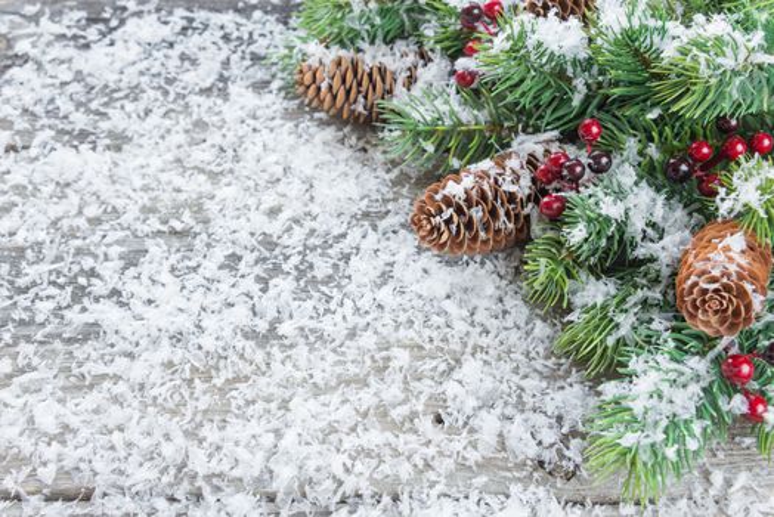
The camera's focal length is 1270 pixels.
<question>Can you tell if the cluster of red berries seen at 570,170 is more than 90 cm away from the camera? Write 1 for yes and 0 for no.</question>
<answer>0</answer>
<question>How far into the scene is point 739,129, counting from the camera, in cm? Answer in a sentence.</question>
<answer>The distance from the camera to point 739,129 is 56.9 cm.</answer>
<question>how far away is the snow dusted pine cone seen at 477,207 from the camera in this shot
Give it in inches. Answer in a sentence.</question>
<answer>The camera is separated from the snow dusted pine cone seen at 477,207 by 22.8 in.</answer>
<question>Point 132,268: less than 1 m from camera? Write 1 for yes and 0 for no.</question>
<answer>1</answer>
